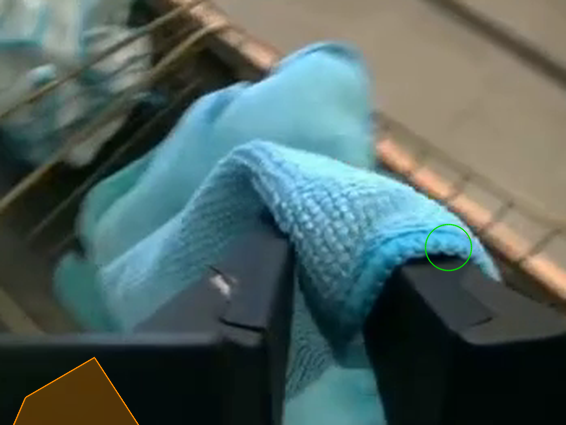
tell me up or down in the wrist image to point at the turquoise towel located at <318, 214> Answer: up
